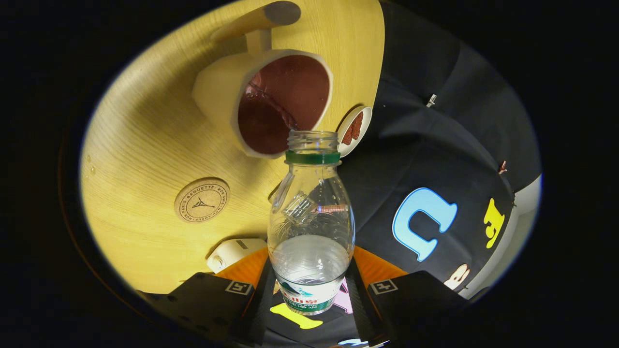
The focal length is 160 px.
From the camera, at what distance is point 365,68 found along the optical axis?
313mm

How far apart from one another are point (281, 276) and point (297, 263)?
2.4 centimetres

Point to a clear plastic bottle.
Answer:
(311, 217)

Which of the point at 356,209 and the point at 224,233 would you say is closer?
the point at 224,233

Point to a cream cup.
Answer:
(220, 90)

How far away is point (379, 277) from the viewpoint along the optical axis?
0.077m

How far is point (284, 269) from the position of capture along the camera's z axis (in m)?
0.092

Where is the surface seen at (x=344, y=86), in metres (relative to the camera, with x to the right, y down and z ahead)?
(0.076, -0.263, 0.316)

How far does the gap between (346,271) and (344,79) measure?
15.87 inches

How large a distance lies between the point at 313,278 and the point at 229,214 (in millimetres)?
267

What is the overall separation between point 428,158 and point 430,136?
0.535 ft

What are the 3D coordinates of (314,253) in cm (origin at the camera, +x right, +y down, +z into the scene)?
(0.1, 5.1, 8.8)

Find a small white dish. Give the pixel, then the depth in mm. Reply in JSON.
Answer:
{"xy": [355, 130], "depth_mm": 482}

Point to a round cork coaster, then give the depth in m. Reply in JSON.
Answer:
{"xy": [201, 199], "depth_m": 0.201}

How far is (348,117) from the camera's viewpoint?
0.385 m

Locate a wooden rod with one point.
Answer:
[261, 18]

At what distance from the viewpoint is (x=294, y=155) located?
8.6cm

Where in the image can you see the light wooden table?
(140,135)

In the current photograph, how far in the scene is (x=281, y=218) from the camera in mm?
92

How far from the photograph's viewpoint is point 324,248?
0.088m

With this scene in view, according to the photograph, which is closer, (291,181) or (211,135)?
(291,181)

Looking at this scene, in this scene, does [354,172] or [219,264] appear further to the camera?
[354,172]

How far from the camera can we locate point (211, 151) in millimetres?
177
